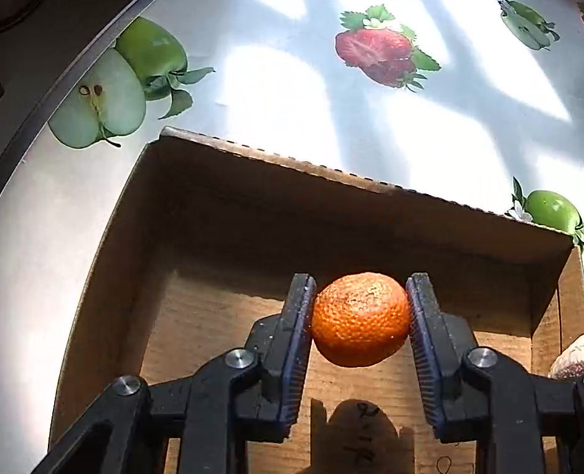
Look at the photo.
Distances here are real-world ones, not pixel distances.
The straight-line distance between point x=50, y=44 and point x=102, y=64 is 1449 millimeters.
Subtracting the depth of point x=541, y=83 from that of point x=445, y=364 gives -170 millimeters.
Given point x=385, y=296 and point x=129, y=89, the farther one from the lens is point x=129, y=89.
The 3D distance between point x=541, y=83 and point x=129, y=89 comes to 305 millimeters.
